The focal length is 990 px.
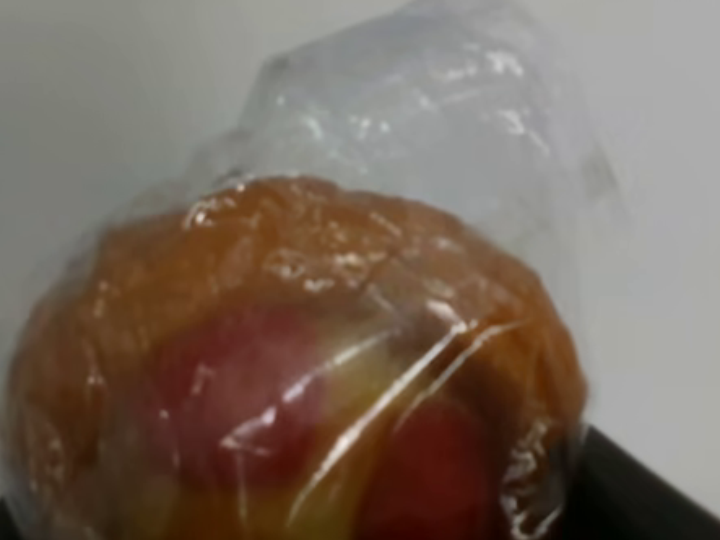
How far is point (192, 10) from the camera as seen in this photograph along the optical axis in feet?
0.91

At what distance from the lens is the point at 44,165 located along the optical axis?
26.0 cm

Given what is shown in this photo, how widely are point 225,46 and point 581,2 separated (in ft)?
0.34

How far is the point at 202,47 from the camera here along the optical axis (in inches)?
10.83

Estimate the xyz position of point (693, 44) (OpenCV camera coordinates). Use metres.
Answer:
(0.096, -0.065, 0.292)

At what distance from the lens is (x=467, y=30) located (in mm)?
287

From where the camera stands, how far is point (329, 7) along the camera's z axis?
0.930ft

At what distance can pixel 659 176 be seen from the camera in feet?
0.91

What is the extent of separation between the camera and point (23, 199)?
257 mm

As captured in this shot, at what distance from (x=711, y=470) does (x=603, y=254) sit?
6.2 cm

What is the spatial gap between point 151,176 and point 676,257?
0.469 feet

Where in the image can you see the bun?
(301, 457)

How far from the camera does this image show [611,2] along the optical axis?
11.54 inches

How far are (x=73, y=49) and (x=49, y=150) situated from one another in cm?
3.0

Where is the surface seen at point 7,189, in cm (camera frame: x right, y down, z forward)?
(-9.1, -2.1, 25.7)
